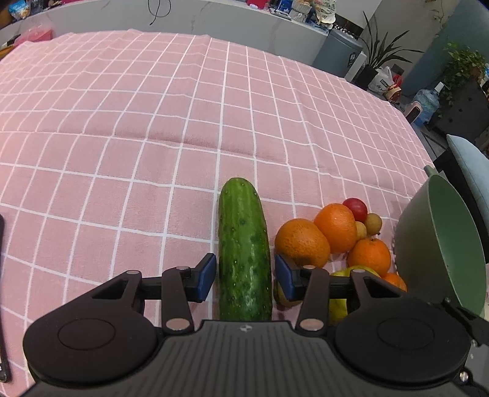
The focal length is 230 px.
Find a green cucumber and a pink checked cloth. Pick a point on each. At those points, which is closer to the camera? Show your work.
Green cucumber: at (244, 250), depth ≈ 14.8 cm
Pink checked cloth: at (152, 122), depth ≈ 22.7 cm
Comparison: 14.8 < 22.7
Closer: green cucumber
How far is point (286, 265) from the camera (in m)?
0.121
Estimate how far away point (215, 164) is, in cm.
22.3
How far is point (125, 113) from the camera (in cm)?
22.3
